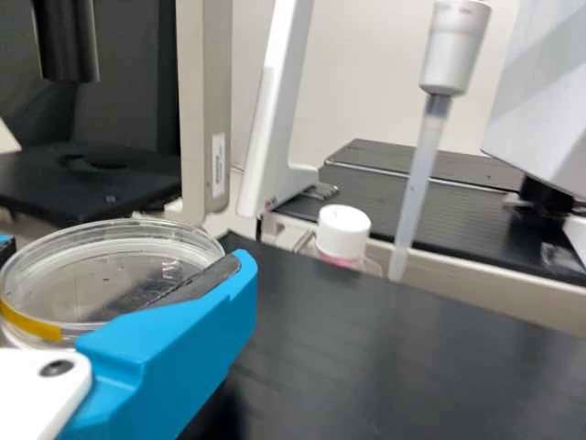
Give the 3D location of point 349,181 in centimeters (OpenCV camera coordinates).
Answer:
(7.4, -4.9, 53.6)

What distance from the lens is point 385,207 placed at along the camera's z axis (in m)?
0.440

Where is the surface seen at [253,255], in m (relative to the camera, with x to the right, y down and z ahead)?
(-0.029, 0.026, 0.300)

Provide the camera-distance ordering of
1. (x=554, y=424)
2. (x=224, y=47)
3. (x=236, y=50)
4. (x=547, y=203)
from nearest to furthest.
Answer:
(x=554, y=424) < (x=224, y=47) < (x=547, y=203) < (x=236, y=50)

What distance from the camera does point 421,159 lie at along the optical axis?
0.301 metres

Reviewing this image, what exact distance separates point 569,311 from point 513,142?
0.230 m

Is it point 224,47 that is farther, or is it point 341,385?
point 224,47

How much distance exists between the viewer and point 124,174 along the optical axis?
15.40 inches

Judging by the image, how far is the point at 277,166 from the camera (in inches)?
14.85

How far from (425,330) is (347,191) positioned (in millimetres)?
279

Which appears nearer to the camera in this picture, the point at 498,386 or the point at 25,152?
the point at 498,386

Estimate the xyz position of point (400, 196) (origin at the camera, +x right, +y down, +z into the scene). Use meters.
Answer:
(0.126, -0.027, 0.484)

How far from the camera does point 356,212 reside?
0.325 metres

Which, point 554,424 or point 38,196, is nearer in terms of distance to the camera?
point 554,424

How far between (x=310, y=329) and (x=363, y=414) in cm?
5.9

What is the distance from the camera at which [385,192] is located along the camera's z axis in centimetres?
50.0

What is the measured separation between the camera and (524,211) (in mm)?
473

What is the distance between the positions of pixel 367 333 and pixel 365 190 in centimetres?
30.0

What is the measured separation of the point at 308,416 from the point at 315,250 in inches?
6.87

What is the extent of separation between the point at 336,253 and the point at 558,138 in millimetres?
258

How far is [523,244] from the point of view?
37.2 centimetres

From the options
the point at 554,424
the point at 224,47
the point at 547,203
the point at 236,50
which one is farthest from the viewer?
the point at 236,50

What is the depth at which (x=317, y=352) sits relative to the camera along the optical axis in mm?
205
